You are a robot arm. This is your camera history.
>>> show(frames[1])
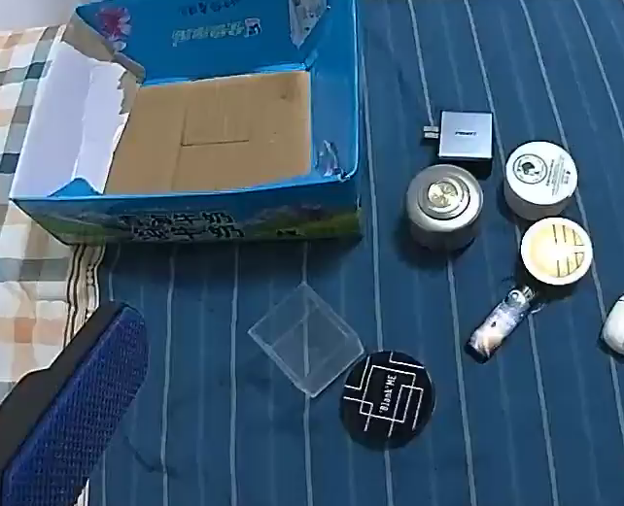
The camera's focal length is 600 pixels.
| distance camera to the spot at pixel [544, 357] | 48.7cm |
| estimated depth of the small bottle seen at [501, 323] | 49.5cm |
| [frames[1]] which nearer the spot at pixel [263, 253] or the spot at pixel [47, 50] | the spot at pixel [263, 253] |
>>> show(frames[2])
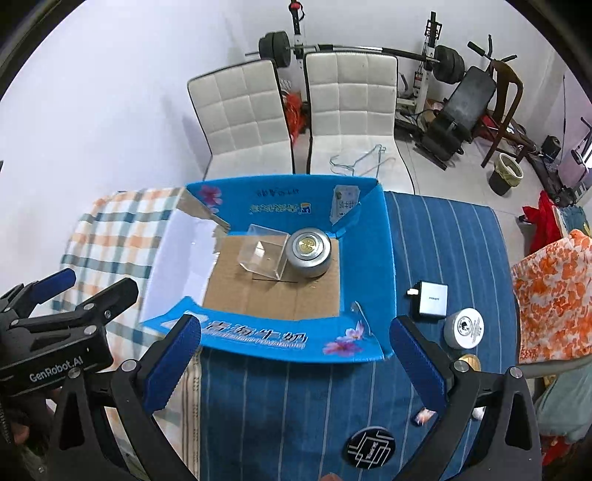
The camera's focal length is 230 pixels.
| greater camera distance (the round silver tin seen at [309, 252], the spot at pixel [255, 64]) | the spot at pixel [255, 64] |
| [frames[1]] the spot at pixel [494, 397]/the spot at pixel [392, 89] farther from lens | the spot at pixel [392, 89] |
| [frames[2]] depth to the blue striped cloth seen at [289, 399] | 29.6cm |
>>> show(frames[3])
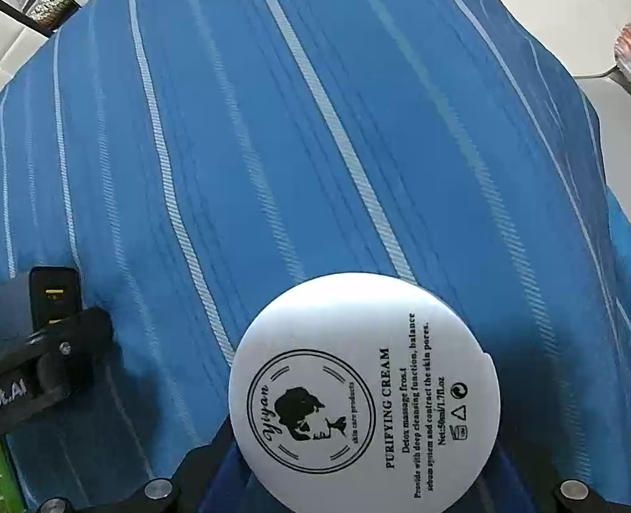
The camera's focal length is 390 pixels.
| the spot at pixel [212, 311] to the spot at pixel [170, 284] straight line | 2.2cm |
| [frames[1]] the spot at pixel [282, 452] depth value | 50.1cm |
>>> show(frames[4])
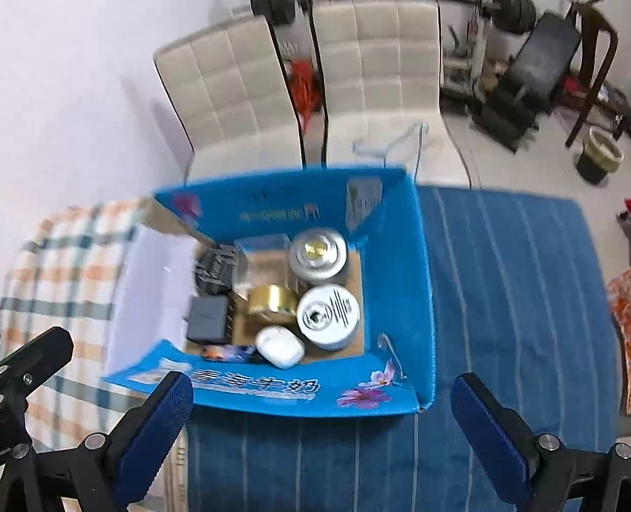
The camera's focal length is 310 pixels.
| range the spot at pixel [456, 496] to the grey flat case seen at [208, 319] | 35.2cm |
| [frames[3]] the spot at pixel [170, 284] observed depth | 14.2cm |
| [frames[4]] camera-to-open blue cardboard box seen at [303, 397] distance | 25.0cm |
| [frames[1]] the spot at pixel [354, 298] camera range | 54.1cm |
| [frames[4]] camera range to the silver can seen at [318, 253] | 32.9cm |
